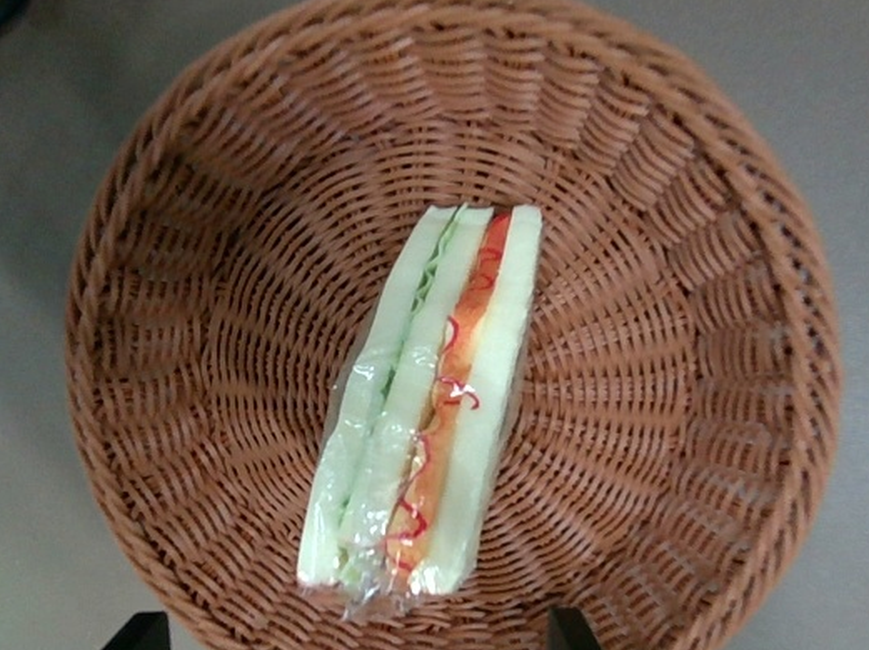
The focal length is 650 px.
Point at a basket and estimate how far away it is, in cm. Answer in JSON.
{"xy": [205, 230], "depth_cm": 26.9}
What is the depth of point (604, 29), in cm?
20.3
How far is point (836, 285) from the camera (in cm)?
26.2
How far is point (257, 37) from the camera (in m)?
0.218
